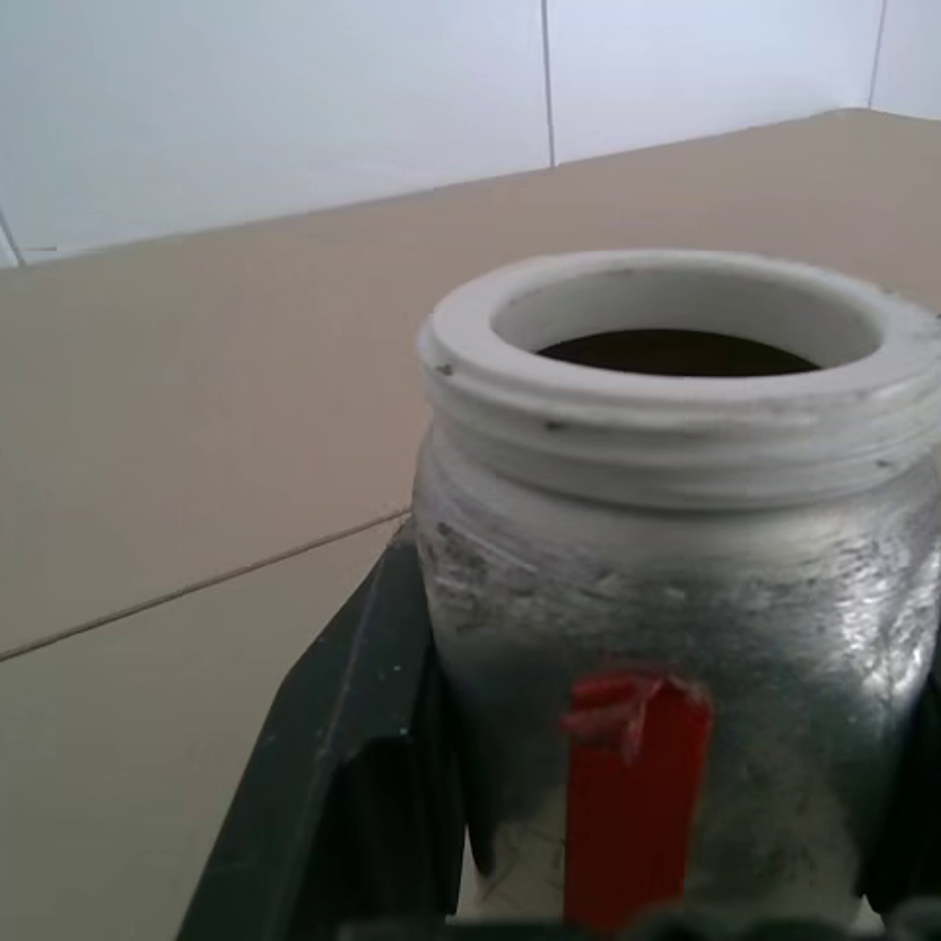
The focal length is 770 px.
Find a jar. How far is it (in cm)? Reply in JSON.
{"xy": [722, 524], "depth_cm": 5.4}
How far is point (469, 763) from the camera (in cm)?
6.7
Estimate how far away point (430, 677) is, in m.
0.06
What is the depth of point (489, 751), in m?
0.06
